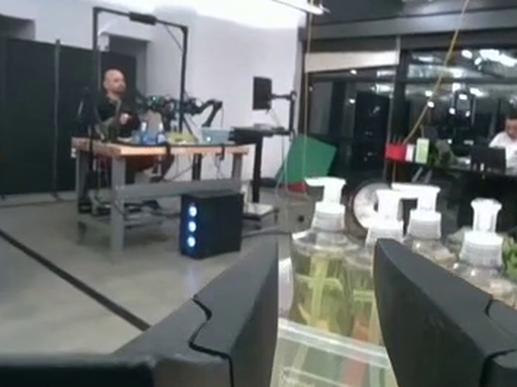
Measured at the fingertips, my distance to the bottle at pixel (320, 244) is 29.0 cm.
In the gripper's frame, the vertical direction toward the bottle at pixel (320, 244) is down.
